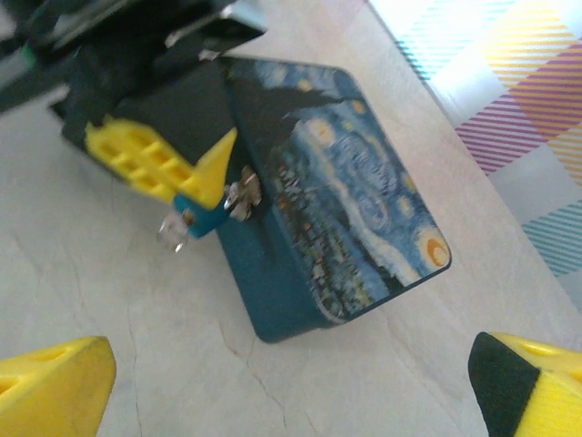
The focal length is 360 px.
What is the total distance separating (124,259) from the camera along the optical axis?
0.686 ft

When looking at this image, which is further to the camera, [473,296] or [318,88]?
[473,296]

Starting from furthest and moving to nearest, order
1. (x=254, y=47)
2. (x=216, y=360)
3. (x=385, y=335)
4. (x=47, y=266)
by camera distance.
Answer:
(x=254, y=47) → (x=385, y=335) → (x=216, y=360) → (x=47, y=266)

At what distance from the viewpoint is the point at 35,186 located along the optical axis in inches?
7.92

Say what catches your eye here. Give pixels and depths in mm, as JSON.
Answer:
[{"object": "padlock", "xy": [198, 221], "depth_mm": 181}, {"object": "painted tin", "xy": [350, 195], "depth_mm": 221}]

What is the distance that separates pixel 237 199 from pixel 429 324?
0.219 m

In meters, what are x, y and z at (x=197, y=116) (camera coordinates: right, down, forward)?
(-0.039, -0.046, 0.157)

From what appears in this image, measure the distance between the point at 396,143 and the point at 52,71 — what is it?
36.8 cm

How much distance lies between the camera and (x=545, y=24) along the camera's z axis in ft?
1.467

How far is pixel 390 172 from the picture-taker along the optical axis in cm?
25.4

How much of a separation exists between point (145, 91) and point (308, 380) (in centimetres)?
19.6

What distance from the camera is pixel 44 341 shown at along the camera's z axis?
17.3 cm

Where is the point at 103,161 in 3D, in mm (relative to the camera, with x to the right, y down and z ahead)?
(-85, -27, 165)

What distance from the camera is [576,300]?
0.503m

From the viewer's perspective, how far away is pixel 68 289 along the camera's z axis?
188mm

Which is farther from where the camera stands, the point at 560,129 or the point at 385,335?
the point at 560,129

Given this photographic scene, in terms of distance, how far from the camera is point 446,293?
35.1 centimetres

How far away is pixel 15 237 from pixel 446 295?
0.347 m
